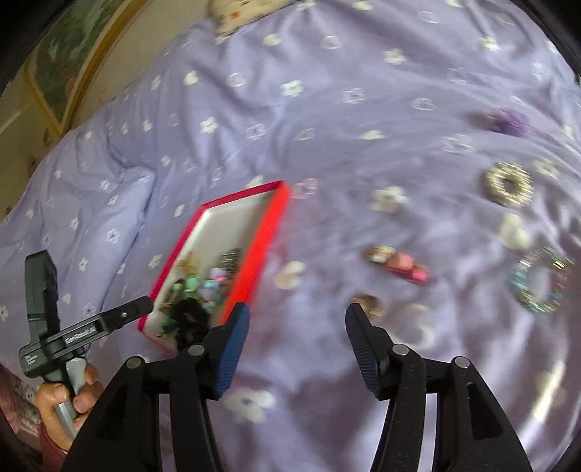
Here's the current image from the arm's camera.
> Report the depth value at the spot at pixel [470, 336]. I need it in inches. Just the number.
4.5
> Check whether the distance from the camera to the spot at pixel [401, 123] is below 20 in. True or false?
true
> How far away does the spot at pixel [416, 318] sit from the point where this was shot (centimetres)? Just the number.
14.8
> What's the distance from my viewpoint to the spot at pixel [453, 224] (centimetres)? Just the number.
17.6
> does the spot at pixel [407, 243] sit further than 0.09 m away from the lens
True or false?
true
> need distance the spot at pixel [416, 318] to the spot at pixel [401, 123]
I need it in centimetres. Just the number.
31.7
